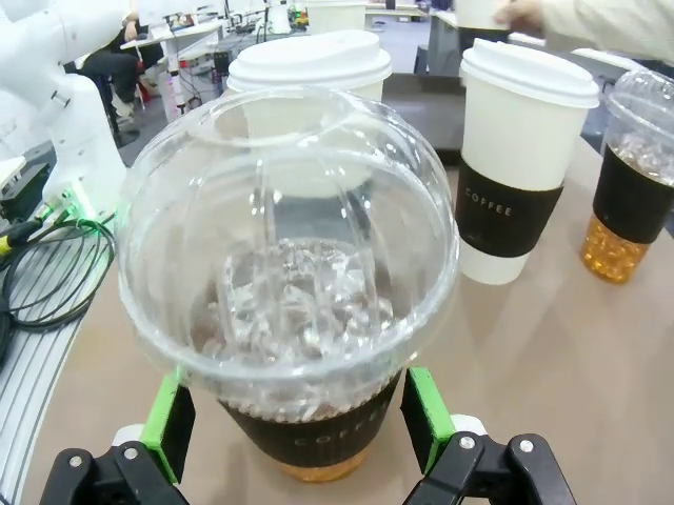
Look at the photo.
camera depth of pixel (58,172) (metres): 0.529
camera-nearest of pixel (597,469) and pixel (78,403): pixel (597,469)
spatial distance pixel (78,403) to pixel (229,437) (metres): 0.116
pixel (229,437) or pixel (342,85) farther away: pixel (229,437)
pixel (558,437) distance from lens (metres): 0.185
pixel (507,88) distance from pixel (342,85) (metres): 0.089
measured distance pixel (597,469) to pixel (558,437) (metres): 0.035
